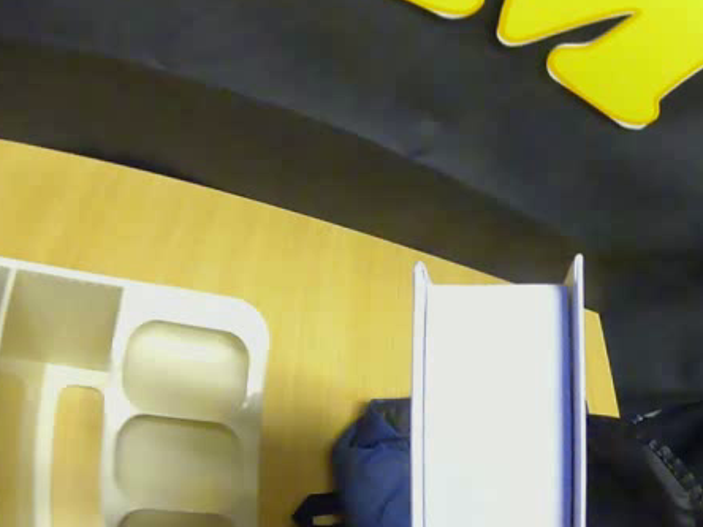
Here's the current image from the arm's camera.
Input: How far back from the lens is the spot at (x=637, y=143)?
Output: 45.3 cm
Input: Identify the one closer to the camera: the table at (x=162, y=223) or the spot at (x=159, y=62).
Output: the spot at (x=159, y=62)
